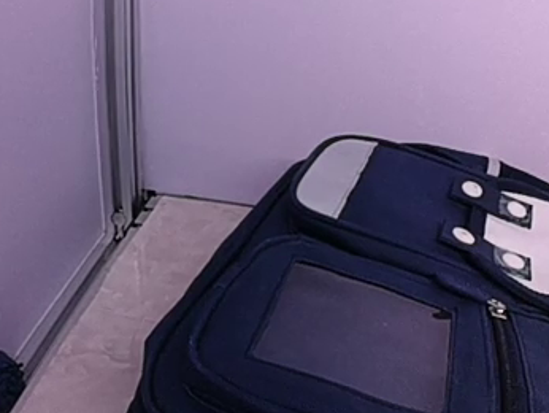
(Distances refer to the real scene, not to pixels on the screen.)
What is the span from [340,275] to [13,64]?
9.59 inches

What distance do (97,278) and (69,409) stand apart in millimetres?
127

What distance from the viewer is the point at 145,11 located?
451mm

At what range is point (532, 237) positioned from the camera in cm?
31.5

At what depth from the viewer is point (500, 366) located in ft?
0.718

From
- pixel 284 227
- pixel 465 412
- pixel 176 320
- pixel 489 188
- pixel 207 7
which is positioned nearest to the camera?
pixel 465 412

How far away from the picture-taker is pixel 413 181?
34.5cm

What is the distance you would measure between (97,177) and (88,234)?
51 millimetres

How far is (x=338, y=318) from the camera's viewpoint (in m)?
0.240

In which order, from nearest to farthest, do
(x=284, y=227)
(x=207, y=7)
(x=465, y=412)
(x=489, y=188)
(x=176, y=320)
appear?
(x=465, y=412), (x=176, y=320), (x=284, y=227), (x=489, y=188), (x=207, y=7)

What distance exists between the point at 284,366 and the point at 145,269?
0.207 meters

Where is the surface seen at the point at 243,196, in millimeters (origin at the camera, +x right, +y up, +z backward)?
(-28, 10, -516)

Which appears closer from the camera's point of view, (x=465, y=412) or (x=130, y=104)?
(x=465, y=412)

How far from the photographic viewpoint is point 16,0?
0.319 meters

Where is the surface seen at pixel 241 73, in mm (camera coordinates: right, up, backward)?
(-27, 112, -464)

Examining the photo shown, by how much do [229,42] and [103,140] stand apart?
0.139 metres

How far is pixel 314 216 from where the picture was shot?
295 millimetres

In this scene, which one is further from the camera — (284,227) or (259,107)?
(259,107)

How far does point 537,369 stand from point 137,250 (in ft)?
0.962

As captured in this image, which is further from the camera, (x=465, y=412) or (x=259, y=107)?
(x=259, y=107)

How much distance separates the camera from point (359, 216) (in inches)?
11.83

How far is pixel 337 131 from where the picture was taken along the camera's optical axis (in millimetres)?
475

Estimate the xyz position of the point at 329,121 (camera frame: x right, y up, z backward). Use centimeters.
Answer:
(4.7, 7.2, -47.2)
